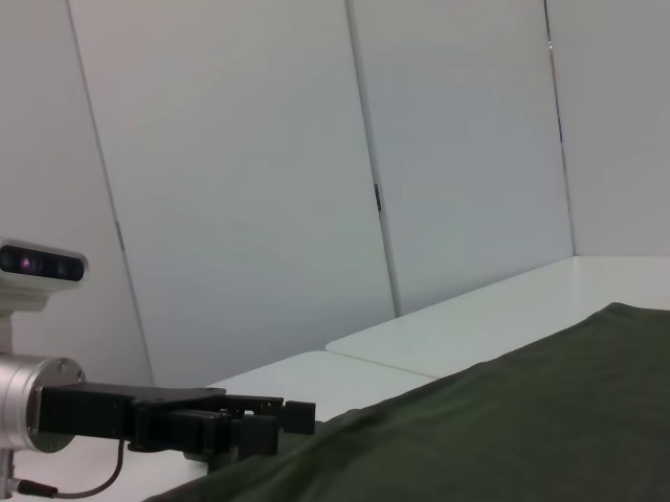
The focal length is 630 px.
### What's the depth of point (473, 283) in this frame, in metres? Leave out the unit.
1.139

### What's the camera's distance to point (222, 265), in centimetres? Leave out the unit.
90.0

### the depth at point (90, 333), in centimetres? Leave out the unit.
81.6

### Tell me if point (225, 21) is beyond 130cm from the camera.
No.

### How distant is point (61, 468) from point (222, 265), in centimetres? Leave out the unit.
34.0

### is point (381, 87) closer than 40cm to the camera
No.

